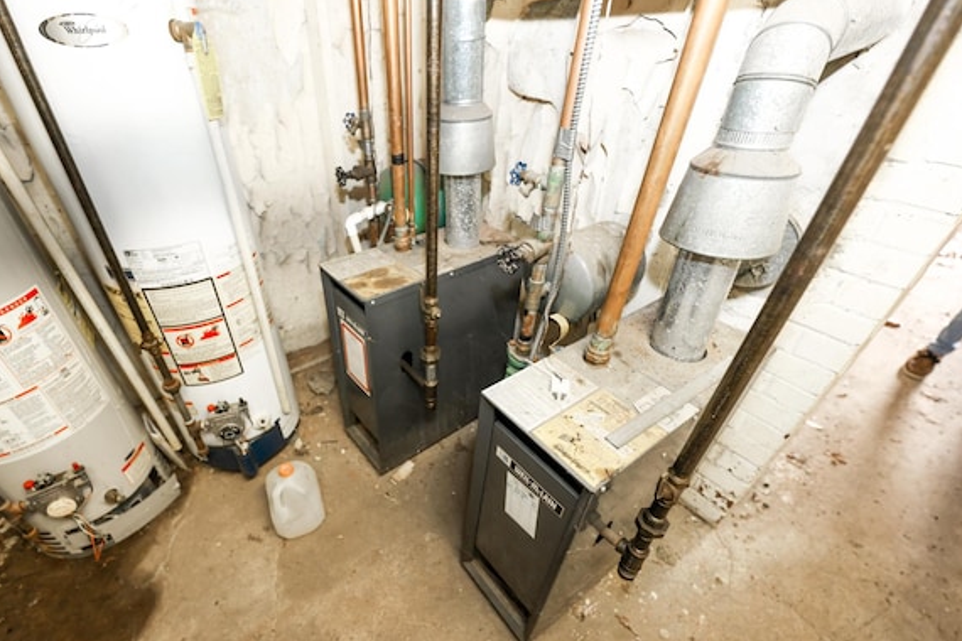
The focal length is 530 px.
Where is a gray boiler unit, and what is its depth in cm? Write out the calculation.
Position in the image: (399, 343)
Edge pixels: (367, 456), (456, 250)
Size in pixels = √((456 - 367)² + (456 - 250)²) = 224 px
Actual size ≈ 73.5 cm
Distance = focal length · actual size / size in pixels = 530 · 73.5 / 224 = 173.9 cm
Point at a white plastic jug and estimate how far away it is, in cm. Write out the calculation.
Position in the image: (294, 498)
Edge pixels: (289, 461), (299, 535)
Size in pixels = √((299 - 289)² + (535 - 461)²) = 75 px
Actual size ≈ 24.4 cm
Distance = focal length · actual size / size in pixels = 530 · 24.4 / 75 = 172.4 cm
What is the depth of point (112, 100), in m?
1.214
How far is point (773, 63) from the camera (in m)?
0.982
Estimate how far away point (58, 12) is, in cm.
111.6
